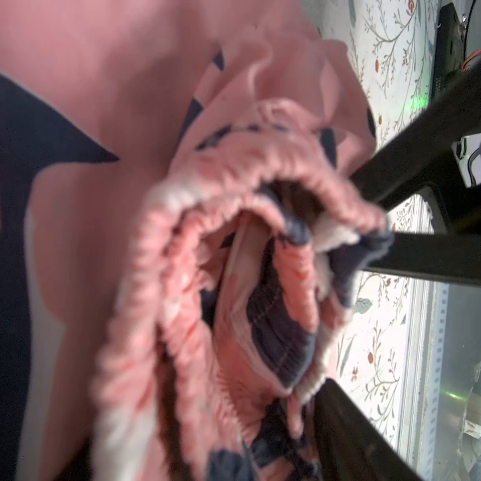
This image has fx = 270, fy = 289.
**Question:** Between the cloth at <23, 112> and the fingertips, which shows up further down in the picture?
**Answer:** the fingertips

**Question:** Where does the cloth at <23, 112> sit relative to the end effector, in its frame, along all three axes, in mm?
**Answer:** 54 millimetres to the left, 84 millimetres up and 13 millimetres forward

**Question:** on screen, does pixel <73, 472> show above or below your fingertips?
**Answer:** below

